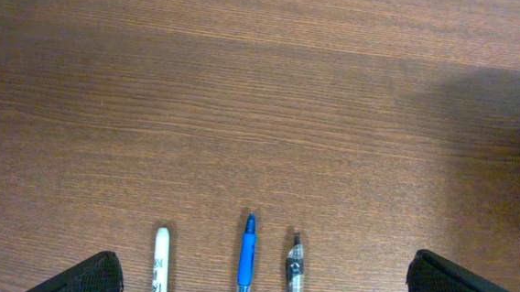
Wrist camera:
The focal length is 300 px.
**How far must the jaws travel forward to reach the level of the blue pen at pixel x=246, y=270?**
10 cm ahead.

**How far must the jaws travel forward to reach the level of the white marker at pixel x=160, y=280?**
10 cm ahead.

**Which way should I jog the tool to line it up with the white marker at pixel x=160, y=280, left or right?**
From what I can see, left.

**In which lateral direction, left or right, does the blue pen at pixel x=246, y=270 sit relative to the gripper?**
I'd say left.

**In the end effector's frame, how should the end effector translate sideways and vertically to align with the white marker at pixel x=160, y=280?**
The gripper should go 9 cm left and 12 cm down.

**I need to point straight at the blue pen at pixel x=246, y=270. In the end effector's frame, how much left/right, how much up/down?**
The in-plane displacement from the gripper axis to the blue pen at pixel x=246, y=270 amounts to 2 cm left and 11 cm down.

